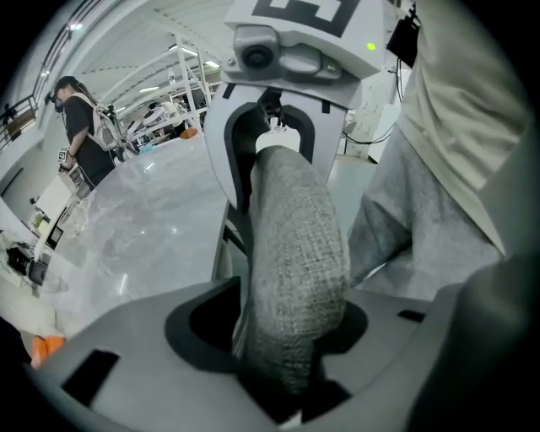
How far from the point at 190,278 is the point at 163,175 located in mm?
253

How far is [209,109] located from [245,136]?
40 millimetres

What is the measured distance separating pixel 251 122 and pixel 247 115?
1.3 cm

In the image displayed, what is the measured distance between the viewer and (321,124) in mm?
79

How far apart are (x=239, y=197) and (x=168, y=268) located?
0.338 feet

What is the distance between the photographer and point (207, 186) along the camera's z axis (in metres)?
0.194

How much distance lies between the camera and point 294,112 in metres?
0.078

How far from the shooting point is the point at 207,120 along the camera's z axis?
0.088m

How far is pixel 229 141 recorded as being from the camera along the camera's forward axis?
96mm

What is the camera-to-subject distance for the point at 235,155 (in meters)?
0.102

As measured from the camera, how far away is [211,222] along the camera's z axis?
14.3 cm

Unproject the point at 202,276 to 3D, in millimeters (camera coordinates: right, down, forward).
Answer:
(-60, 54, 101)

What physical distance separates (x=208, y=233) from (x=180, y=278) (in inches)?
2.17

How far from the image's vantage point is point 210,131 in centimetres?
9.2

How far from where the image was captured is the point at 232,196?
114 mm

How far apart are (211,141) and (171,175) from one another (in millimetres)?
197

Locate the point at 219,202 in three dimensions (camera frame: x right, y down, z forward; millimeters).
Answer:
(-68, -20, 169)

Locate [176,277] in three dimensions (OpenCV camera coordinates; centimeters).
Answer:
(-8.7, 5.8, 9.8)
